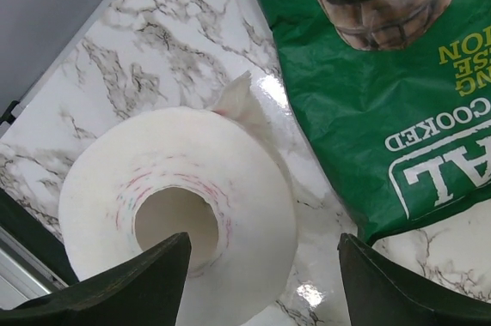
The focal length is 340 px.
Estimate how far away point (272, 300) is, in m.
0.152
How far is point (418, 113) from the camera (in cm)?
21.8
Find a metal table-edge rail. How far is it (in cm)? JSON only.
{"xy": [33, 258], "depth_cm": 28.2}
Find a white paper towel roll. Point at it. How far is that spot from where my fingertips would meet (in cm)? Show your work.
Where the fingertips would meet: at (263, 243), depth ≈ 14.9 cm
White paper towel roll: at (174, 170), depth ≈ 14.5 cm
Ahead = object depth - fingertip depth = 14.5 - 14.9 = -0.4 cm
Right of the fingertips ≈ -3.8 cm
Down from the fingertips ≈ -3.2 cm
Straight-line distance = √(ahead² + right² + down²) = √((-0.4)² + (-3.8)² + (-3.2)²) = 5.0 cm
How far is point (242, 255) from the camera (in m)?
0.149
